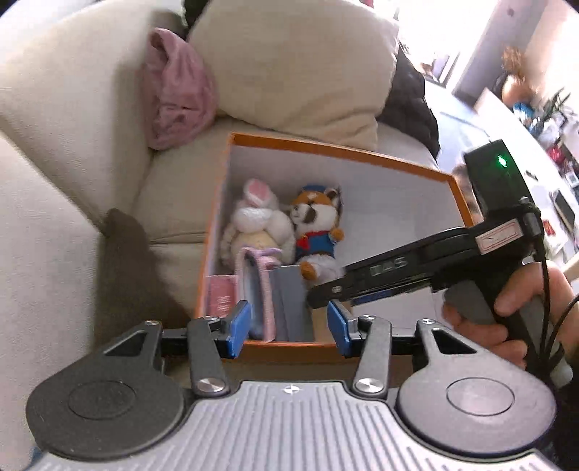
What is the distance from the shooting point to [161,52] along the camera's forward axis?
293 millimetres

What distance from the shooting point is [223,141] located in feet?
1.324

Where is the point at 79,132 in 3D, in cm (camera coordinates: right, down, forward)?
(-27.8, -14.5, 24.3)

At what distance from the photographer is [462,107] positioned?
2.116 meters

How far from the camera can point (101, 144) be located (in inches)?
11.24

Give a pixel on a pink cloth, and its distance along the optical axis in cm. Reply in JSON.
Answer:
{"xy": [177, 90], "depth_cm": 33.3}

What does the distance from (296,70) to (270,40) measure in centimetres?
7.1

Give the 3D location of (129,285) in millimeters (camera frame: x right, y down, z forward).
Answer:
(-170, 42, 240)

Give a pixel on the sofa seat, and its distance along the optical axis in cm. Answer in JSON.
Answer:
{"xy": [173, 188], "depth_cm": 34.7}

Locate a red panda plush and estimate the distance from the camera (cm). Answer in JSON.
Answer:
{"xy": [318, 225], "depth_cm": 27.8}

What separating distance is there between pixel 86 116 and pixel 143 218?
170 mm

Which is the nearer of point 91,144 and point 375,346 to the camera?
point 375,346

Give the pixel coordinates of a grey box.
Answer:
[289, 300]

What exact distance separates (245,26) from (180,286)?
1.328 feet

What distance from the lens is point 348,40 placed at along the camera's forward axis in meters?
0.392

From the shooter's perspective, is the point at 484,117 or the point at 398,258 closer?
the point at 398,258

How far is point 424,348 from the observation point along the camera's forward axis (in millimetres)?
75

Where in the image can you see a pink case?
(220, 296)

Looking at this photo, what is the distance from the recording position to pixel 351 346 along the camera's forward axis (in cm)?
9.4

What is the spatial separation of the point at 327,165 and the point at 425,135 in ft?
1.523

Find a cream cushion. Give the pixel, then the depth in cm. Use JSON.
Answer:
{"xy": [289, 61], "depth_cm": 38.0}

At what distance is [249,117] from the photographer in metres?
0.411

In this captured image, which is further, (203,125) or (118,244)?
(203,125)
